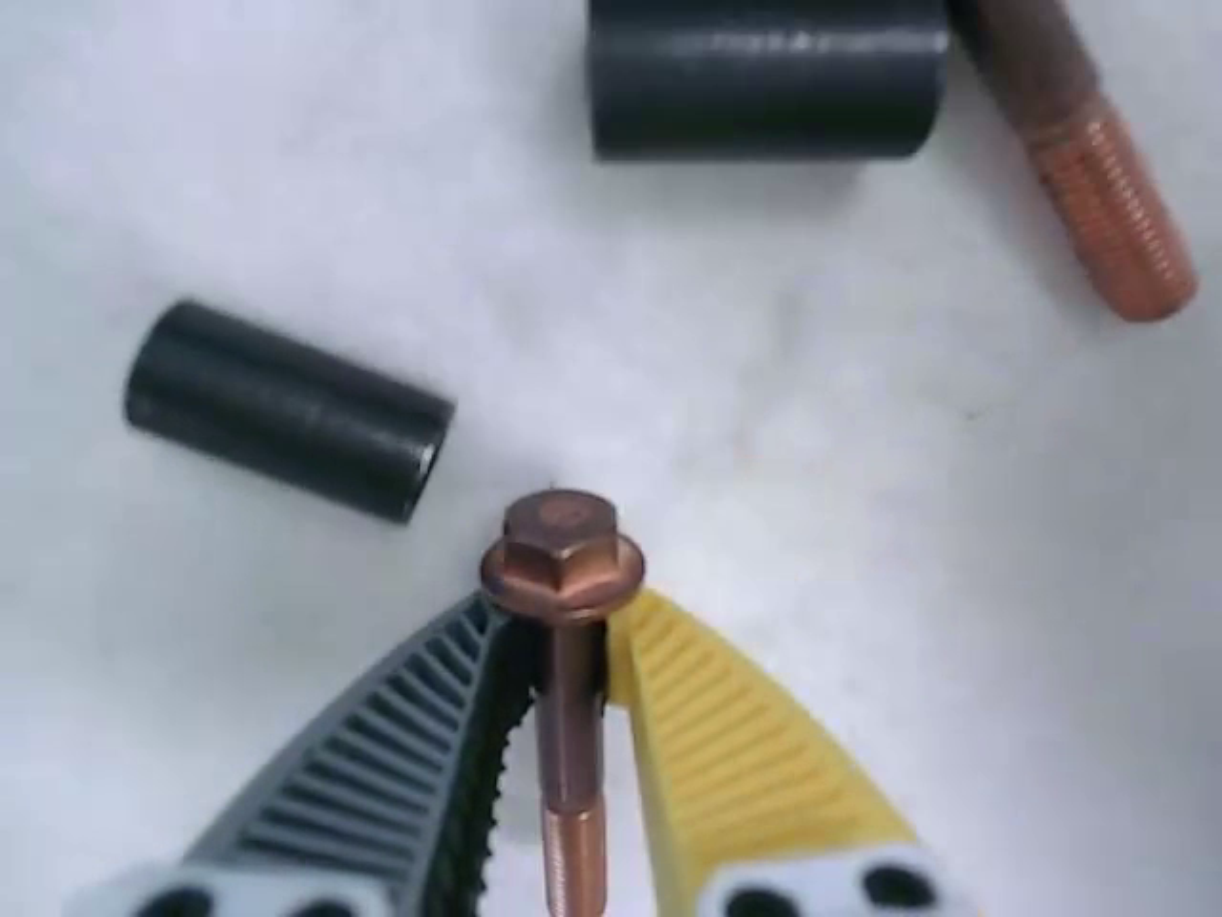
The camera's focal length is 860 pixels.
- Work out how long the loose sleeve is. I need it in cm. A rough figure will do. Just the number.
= 3
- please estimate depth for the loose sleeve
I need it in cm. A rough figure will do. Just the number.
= 10
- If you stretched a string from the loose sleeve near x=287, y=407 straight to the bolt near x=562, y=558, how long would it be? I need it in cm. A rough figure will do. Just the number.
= 4
